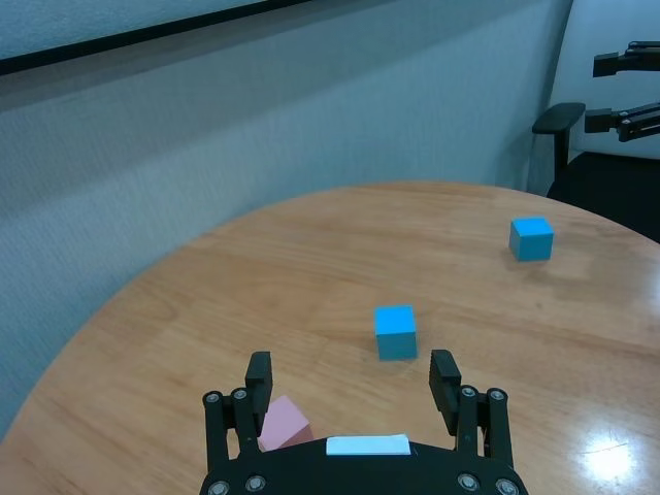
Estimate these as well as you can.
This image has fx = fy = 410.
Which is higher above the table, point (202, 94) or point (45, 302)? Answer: Point (202, 94).
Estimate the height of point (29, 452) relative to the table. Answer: 0.0 in.
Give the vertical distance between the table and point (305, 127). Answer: 2.8 in.
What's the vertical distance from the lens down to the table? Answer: 10.1 in.
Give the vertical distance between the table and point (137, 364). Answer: 0.0 in.
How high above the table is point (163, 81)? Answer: 7.6 in.
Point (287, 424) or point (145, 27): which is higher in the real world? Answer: Point (145, 27).
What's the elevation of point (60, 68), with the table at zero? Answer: 9.1 in.
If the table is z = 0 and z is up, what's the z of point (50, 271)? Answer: 2.0 in.
